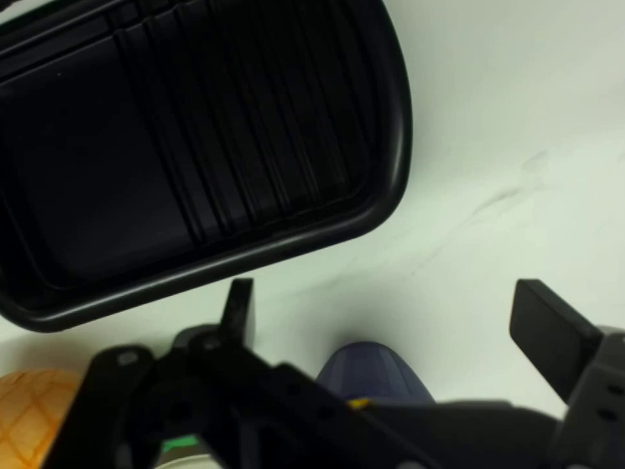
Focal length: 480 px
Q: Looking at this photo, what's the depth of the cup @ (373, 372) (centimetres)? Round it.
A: 23 centimetres
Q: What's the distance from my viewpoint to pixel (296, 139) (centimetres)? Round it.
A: 25 centimetres
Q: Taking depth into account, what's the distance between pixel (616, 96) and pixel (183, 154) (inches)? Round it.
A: 9 inches
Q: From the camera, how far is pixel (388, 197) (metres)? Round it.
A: 0.23 metres
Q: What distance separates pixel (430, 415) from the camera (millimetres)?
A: 94 millimetres
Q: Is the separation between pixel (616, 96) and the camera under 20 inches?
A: yes
